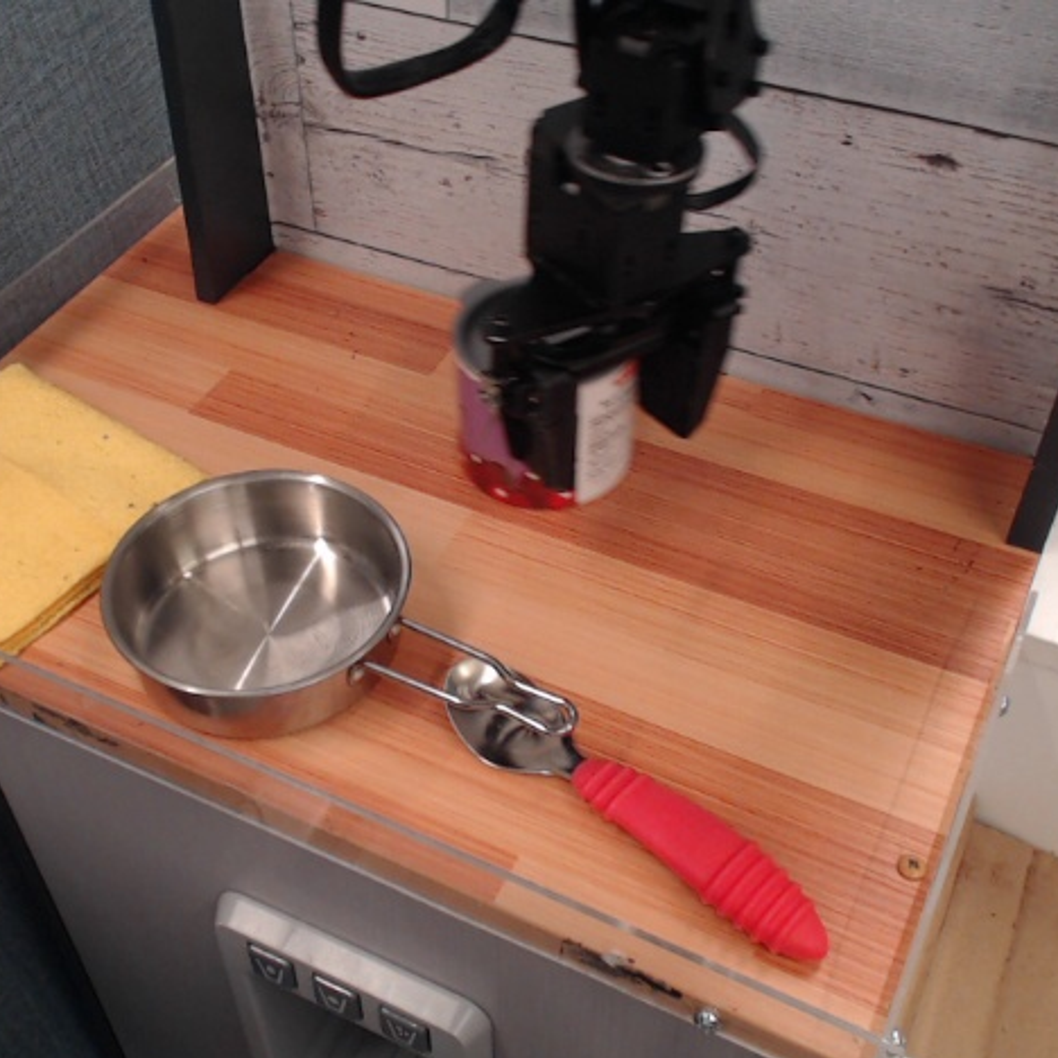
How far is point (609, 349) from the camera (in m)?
0.438
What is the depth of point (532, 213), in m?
0.433
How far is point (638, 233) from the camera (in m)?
0.405
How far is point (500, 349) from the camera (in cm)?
41.4
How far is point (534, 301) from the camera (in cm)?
41.6
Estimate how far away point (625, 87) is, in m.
0.379
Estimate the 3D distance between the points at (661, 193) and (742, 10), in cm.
5.5
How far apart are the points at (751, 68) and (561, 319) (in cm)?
8.9
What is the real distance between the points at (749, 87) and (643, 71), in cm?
4.1
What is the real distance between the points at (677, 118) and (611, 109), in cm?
1.9
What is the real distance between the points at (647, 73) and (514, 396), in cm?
10.4
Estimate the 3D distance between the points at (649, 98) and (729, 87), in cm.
2.4
